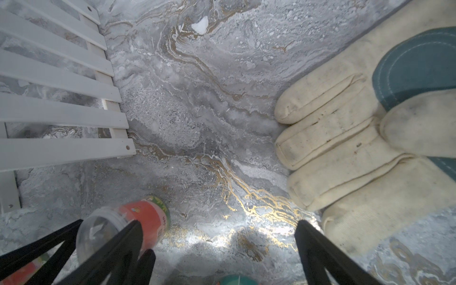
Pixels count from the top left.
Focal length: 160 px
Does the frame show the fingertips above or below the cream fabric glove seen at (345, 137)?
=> Below.
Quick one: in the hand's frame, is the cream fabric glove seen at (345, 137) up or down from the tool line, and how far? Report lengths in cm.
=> 2.7 centimetres up.
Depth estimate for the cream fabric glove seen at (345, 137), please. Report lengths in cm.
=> 13.9 centimetres.
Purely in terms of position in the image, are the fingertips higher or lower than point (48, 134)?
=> Lower.
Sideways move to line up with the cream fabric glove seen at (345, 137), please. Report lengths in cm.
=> 10.8 centimetres to the right.
